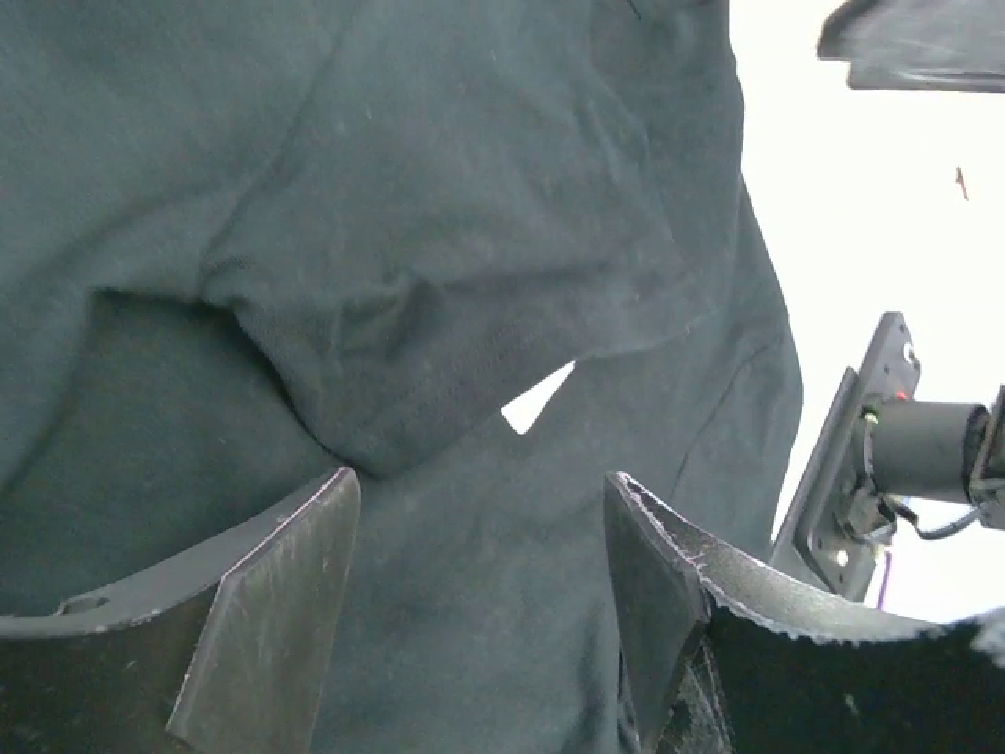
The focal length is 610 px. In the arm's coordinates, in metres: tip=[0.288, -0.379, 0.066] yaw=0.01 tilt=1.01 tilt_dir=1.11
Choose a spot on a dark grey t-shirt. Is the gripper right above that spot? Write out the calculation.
Dark grey t-shirt: at (308, 231)
Spot straight below the gripper: (378, 460)
Error right in the picture ≈ -0.024 m
Error up in the picture ≈ 0.068 m
Picture right, in the arm's axes = (cos(yaw), sin(yaw)) = (cos(0.01), sin(0.01)) = (1.000, 0.010)
Picture up, in the arm's axes = (-sin(yaw), cos(yaw)) = (-0.010, 1.000)
Move = error right × picture right + error up × picture up = -0.024 × (1.000, 0.010) + 0.068 × (-0.010, 1.000) = (-0.025, 0.068) m
New position = tip + move = (0.288, -0.379) + (-0.025, 0.068) = (0.263, -0.311) m
Length of the move = √((-0.025)² + 0.068²) = 0.072 m
Lined up (within 0.02 m)? 0.072 ≥ 0.02, so no
